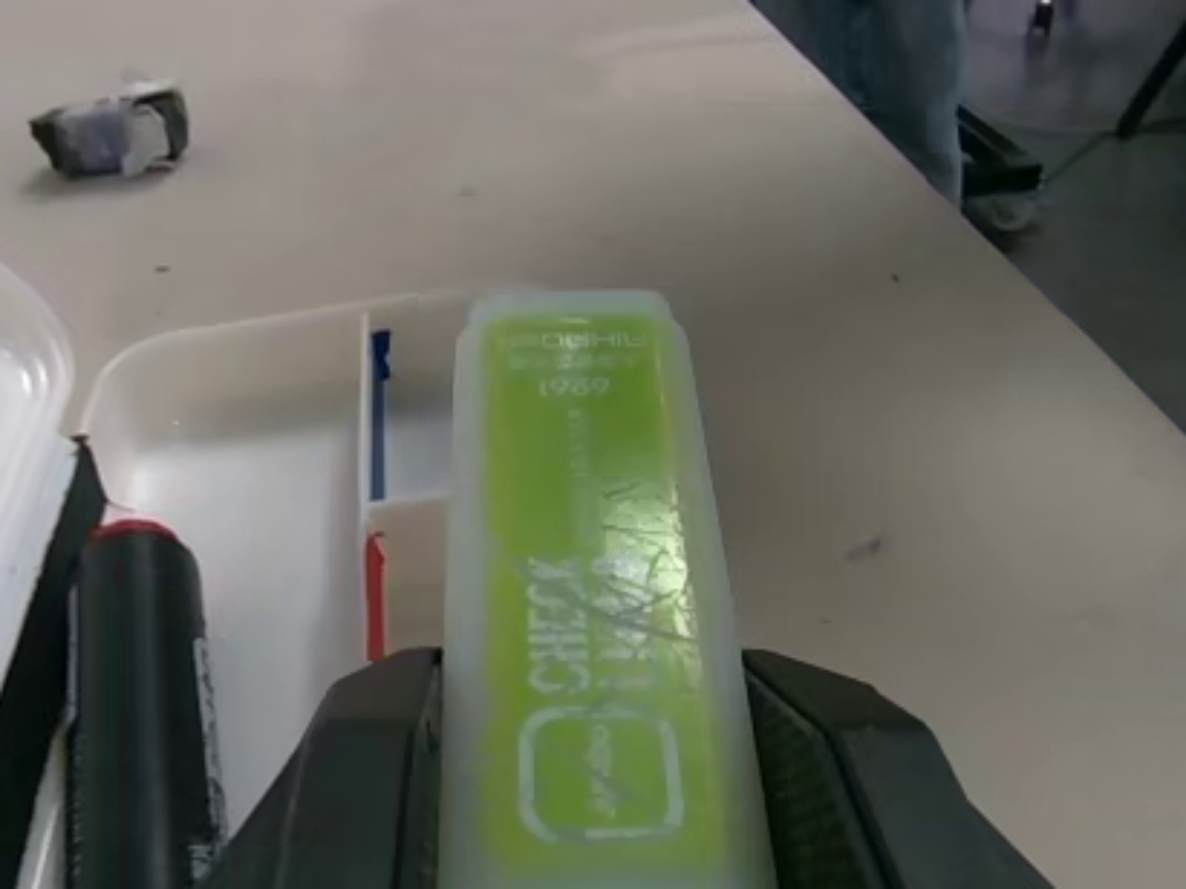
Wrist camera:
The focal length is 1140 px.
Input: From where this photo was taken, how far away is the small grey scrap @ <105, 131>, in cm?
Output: 29.1 centimeters
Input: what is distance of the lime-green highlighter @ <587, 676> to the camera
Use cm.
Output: 9.6 centimeters
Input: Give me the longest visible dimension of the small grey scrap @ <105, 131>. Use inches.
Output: 1.5 inches
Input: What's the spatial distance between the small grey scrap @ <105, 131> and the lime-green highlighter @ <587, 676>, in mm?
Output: 260 millimeters
